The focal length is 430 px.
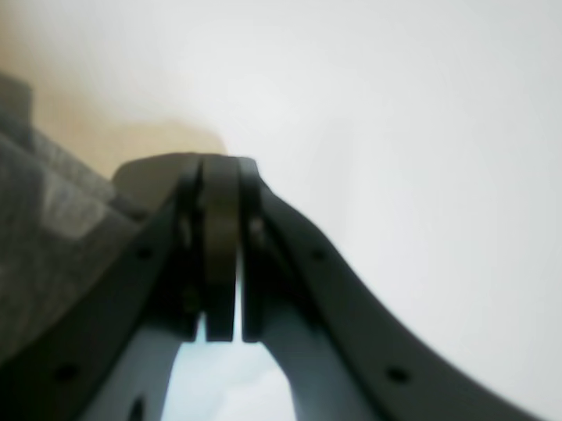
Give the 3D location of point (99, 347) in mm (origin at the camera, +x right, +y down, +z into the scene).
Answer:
(-26, 20, 59)

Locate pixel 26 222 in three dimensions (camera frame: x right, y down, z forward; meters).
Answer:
(-0.064, 0.003, 0.101)

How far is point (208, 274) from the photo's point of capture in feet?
0.293

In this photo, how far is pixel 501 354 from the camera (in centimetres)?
17.6

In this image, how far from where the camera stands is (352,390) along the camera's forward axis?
0.059m

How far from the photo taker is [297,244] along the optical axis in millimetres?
87

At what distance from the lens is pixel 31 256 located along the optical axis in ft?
0.336

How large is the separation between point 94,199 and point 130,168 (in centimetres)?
1.2

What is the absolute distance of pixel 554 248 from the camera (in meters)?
0.178

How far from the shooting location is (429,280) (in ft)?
0.511

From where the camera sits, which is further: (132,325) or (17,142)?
(17,142)

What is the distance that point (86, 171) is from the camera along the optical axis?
0.105m

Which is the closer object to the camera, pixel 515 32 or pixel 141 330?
pixel 141 330

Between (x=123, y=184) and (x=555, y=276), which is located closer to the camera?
(x=123, y=184)

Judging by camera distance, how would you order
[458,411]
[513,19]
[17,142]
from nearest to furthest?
1. [458,411]
2. [17,142]
3. [513,19]

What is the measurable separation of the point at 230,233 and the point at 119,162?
40 millimetres

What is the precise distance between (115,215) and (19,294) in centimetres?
3.1

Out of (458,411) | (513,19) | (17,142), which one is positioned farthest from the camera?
(513,19)

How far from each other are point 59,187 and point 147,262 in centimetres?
4.3

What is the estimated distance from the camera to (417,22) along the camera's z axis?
0.450ft

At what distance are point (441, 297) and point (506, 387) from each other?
5.6cm

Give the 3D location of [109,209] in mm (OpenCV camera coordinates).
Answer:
(-45, 0, 108)
